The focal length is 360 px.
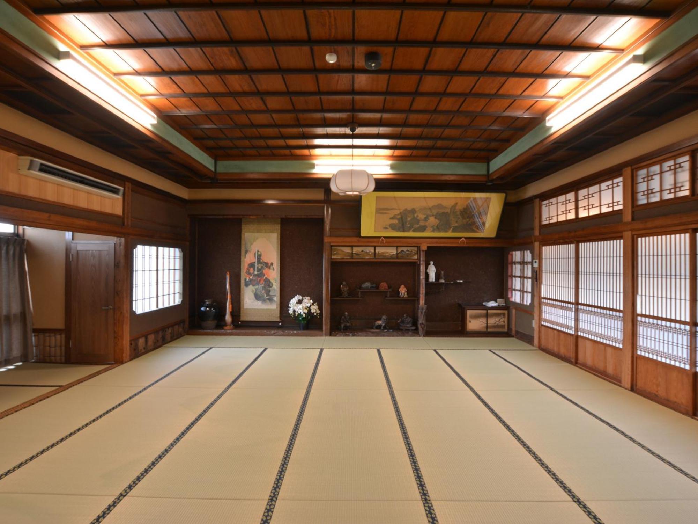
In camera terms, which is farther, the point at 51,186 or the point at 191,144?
the point at 191,144

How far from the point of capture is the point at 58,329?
5230 mm

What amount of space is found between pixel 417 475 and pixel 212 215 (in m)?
6.35

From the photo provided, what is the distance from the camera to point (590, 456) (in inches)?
106

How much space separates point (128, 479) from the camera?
2379mm

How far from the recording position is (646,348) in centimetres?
402

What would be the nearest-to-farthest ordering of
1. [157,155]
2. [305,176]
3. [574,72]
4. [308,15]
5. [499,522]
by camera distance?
[499,522], [308,15], [574,72], [157,155], [305,176]

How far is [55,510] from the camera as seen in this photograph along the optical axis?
2.09 meters

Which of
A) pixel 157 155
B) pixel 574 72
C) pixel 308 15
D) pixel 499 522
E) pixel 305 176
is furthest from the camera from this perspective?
pixel 305 176

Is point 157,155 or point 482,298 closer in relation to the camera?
point 157,155

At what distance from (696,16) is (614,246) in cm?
270

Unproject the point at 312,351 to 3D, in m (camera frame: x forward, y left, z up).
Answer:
(5.96, 0.61, -1.47)

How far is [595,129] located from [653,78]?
1.16 meters

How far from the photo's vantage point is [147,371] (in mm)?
4773

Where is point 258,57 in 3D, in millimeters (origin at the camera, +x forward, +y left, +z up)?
(3334, 837, 1881)

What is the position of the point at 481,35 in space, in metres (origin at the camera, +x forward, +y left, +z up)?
(3.00, -1.10, 1.88)

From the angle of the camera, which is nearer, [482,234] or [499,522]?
[499,522]

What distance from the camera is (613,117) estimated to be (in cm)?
379

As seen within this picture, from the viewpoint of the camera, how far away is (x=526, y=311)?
22.2 ft

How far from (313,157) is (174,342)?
4.18m

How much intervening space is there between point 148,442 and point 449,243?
5.89m

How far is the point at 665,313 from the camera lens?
381 centimetres

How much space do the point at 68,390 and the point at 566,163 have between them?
719 centimetres
